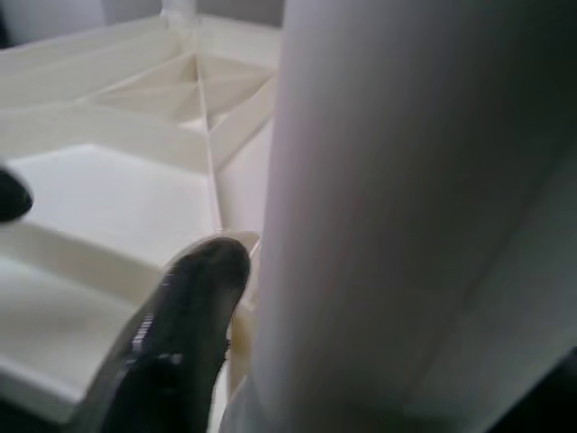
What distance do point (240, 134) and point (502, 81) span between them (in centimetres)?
26.4

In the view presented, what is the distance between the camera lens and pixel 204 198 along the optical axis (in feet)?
0.758

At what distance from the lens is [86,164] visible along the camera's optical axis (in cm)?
24.3

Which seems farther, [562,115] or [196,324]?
[196,324]

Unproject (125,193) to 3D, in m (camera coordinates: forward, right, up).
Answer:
(0.224, -0.103, 0.013)

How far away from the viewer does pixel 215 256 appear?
0.262 ft

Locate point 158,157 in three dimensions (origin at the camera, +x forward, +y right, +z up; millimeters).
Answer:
(255, -94, 40)

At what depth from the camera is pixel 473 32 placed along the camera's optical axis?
0.040 metres

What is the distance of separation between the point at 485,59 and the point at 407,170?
0.016m

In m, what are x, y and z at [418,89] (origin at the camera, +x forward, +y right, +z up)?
(0.044, 0.016, 0.015)

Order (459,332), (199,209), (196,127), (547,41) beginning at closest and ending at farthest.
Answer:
(547,41) < (459,332) < (199,209) < (196,127)

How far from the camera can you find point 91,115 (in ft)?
0.854

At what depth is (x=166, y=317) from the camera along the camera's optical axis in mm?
62

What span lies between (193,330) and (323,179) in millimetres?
36

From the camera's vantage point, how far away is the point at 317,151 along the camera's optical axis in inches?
1.98

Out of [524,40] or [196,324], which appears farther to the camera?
[196,324]

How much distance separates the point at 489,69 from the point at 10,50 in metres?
0.402

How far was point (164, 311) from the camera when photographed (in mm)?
63

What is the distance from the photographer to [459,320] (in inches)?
2.37

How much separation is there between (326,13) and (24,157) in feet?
0.875

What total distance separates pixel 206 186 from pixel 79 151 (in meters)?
0.101

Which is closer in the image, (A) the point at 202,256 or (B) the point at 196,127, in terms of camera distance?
(A) the point at 202,256

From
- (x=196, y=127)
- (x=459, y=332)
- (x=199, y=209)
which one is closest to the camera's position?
(x=459, y=332)
